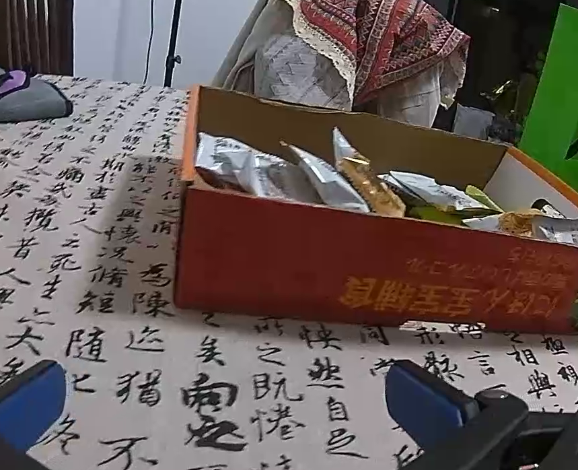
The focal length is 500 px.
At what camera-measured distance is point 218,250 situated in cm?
24.0

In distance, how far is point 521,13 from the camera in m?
3.05

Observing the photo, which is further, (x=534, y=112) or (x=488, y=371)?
(x=534, y=112)

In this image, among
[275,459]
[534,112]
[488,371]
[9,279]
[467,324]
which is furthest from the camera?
[534,112]

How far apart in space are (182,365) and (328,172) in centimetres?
13.8

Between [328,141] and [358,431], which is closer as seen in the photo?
[358,431]

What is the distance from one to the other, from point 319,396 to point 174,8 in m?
1.66

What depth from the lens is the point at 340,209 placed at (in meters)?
0.24

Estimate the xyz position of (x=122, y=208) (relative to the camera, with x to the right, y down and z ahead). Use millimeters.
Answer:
(-117, -19, 340)

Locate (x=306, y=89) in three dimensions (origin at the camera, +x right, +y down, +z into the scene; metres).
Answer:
(0.045, -0.333, 1.131)

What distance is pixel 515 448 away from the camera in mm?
87

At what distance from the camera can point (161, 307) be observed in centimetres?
25.3

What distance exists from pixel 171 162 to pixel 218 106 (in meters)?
0.06

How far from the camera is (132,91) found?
627mm

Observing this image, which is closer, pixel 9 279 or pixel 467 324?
pixel 9 279

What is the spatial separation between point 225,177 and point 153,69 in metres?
1.60

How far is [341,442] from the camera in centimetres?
20.1

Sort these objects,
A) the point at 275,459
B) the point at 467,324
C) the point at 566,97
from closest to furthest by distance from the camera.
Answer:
the point at 275,459, the point at 467,324, the point at 566,97

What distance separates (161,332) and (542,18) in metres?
3.80

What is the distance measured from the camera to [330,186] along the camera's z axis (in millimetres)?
288

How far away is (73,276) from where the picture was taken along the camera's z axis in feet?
0.83

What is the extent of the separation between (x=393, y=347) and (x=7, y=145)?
0.37 m

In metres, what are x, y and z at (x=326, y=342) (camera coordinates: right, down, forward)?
(0.020, 0.056, 0.259)
